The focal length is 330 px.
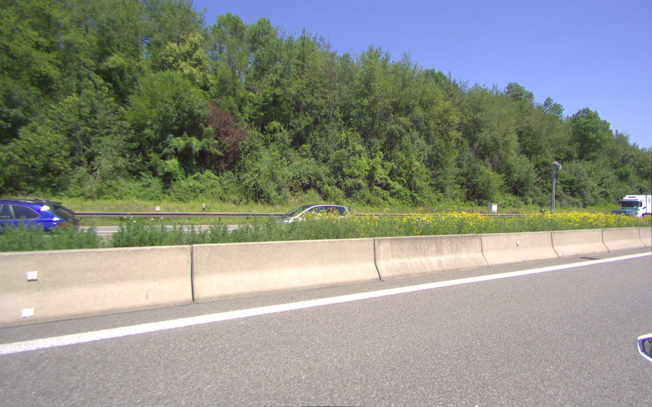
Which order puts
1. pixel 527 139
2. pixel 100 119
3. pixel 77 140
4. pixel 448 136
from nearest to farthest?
1. pixel 77 140
2. pixel 100 119
3. pixel 448 136
4. pixel 527 139

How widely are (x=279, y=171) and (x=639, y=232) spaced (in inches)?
1190

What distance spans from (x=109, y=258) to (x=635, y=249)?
16.2m

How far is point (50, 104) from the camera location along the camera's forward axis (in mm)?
26506

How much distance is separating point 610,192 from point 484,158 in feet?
137

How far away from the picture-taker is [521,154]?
66.9 m

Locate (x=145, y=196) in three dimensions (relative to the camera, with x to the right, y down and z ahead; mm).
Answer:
(-15414, -728, 28097)

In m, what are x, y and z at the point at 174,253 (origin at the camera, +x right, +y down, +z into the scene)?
(-2.28, 0.67, 4.95)

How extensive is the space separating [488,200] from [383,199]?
1661 cm

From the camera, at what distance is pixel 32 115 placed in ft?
82.2

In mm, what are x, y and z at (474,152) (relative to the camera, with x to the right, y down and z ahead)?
(26271, -9269, 59929)

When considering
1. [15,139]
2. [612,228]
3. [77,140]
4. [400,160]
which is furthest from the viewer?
[400,160]

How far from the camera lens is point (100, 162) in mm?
25367

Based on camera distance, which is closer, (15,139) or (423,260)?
(423,260)

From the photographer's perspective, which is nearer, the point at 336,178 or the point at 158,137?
the point at 158,137

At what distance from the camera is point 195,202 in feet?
90.1

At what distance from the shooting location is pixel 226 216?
79.6 feet

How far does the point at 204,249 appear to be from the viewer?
5162 mm

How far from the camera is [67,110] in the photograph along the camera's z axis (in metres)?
26.8

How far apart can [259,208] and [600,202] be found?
76010 mm

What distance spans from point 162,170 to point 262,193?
30.0ft

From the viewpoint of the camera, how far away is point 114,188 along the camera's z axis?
2770 cm
